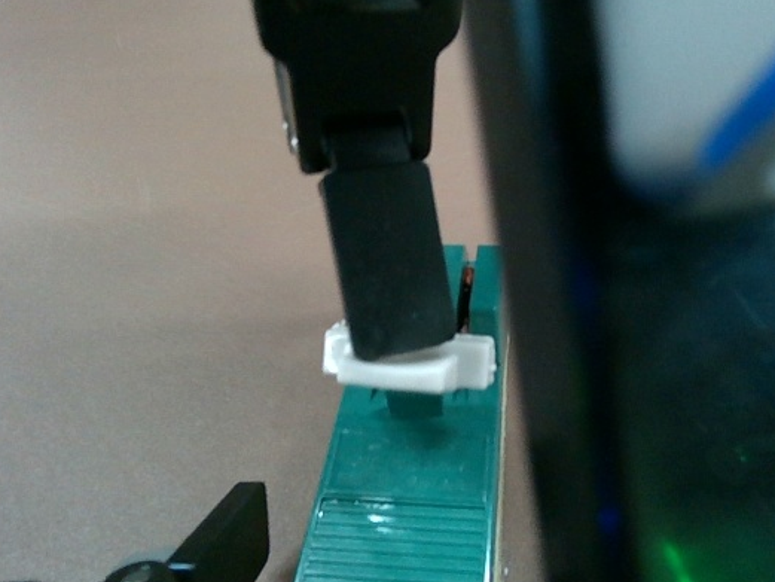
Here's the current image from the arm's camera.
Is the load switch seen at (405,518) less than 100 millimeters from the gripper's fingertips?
Yes

